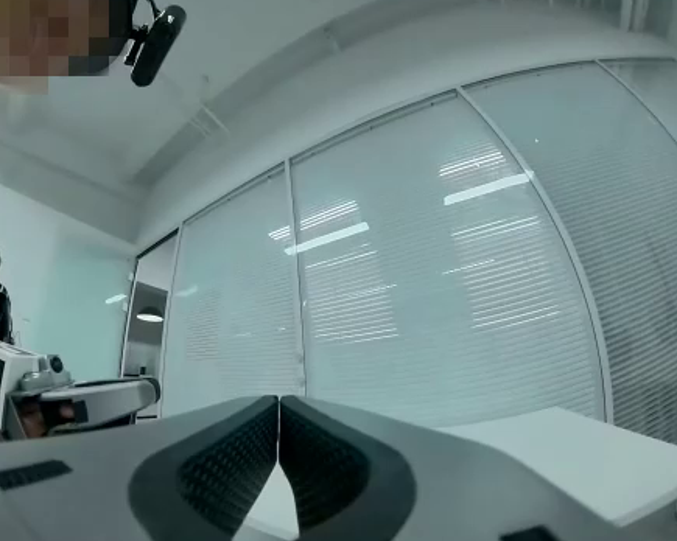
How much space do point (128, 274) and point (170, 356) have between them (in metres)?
1.373

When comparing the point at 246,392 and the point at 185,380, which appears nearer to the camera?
the point at 246,392

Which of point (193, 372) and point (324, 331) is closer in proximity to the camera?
point (324, 331)

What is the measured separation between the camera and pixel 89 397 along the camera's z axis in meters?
0.107

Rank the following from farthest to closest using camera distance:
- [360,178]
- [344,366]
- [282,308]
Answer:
[360,178] > [282,308] > [344,366]

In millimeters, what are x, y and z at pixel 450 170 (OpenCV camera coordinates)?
(512, -440, 1008)

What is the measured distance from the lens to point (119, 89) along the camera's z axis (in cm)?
127.5

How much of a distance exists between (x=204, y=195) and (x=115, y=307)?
149.1 cm

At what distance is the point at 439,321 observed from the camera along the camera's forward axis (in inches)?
32.80

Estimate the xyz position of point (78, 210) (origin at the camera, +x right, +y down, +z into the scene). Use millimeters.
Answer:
(-2677, -697, 1489)

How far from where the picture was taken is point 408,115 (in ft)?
3.940

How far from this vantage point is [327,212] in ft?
3.858

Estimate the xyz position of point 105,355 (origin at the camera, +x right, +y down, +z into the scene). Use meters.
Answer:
(-2.128, 0.809, 1.416)

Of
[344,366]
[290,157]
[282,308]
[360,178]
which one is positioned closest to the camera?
[344,366]

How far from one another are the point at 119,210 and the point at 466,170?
321.0cm

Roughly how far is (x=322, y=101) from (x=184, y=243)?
150.9cm

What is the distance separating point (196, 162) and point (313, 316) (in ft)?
6.807

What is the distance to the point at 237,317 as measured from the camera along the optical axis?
114.5 centimetres

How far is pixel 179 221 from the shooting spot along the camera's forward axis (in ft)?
5.564

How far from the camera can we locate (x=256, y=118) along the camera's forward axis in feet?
5.825

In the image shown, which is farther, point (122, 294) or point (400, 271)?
point (122, 294)

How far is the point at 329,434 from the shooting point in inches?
2.86

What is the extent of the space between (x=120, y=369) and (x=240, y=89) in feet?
9.910
